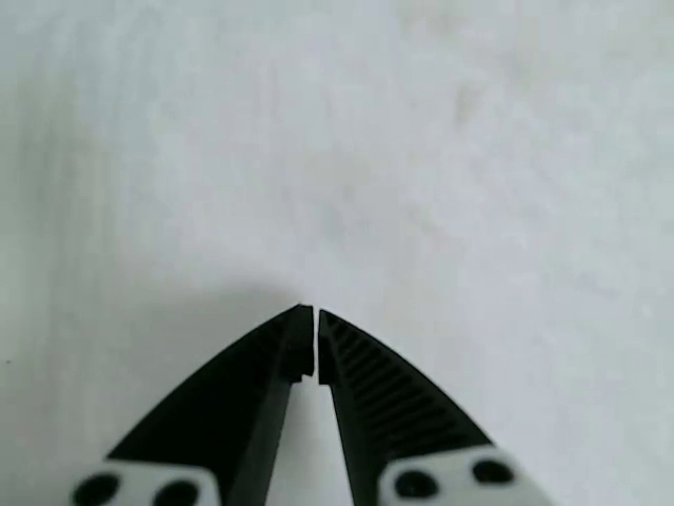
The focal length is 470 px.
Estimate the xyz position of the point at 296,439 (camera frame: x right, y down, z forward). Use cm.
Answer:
(-1.2, 5.3, 13.6)

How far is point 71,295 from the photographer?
14.6 centimetres

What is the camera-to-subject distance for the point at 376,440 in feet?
0.28

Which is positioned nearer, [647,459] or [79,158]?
[647,459]

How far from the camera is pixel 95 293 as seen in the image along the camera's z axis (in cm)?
14.5

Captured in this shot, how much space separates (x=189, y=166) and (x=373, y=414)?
9.5 centimetres

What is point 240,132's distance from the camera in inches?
5.77

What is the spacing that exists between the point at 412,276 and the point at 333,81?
0.06m

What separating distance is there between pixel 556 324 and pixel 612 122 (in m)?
0.06

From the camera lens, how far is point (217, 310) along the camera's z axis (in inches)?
5.57

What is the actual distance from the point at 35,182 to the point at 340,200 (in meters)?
0.10

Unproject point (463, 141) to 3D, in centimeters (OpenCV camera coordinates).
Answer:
(3.8, -3.3, 14.1)

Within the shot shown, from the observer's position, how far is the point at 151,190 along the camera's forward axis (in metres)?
0.15

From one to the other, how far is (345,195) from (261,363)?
0.189ft

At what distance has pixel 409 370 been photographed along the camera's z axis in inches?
4.18

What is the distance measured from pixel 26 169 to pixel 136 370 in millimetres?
73

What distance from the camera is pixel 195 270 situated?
0.14m

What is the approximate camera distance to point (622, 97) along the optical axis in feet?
0.45

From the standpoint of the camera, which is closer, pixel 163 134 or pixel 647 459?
pixel 647 459

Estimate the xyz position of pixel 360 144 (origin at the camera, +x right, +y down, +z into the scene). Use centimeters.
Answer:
(0.7, -3.3, 14.3)
